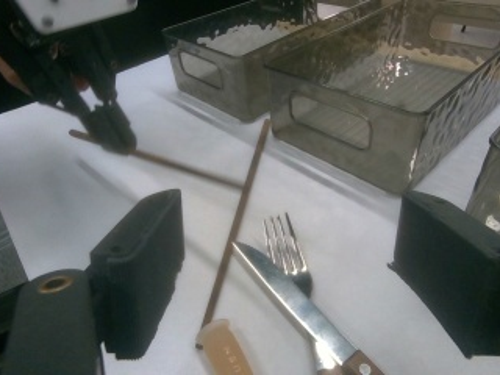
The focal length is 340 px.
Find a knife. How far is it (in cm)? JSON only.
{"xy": [338, 347], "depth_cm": 18.3}
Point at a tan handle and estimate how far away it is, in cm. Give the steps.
Position in the image: (216, 339)
Opposite edges: (208, 359), (238, 344)
Span in the image = √((238 − 208)² + (359 − 344)²) = 34 px
Real span ≈ 1.7 cm
Depth = focal length × real span ÷ span in the image = 340 × 1.7 ÷ 34 = 17.0 cm
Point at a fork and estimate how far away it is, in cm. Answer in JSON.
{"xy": [283, 247], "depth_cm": 24.6}
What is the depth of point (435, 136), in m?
0.25
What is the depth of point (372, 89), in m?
0.41
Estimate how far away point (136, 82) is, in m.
0.50
